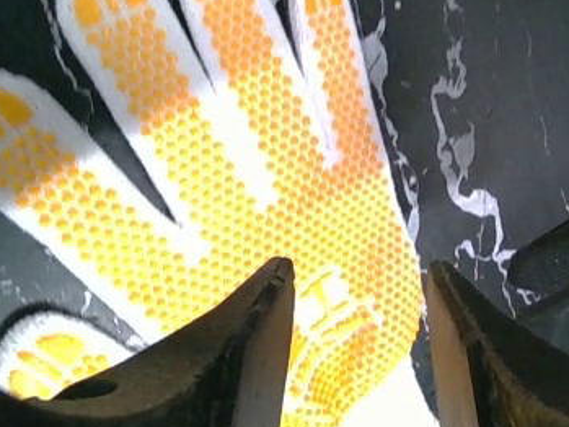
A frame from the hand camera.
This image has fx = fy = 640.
From where the picture was taken, the spot at (339, 414) is about 0.245 m away.
The spot at (46, 362) appears at a camera distance of 0.186 m.
The real-world distance between the spot at (483, 250) and the spot at (458, 165) is approximately 0.044 m.
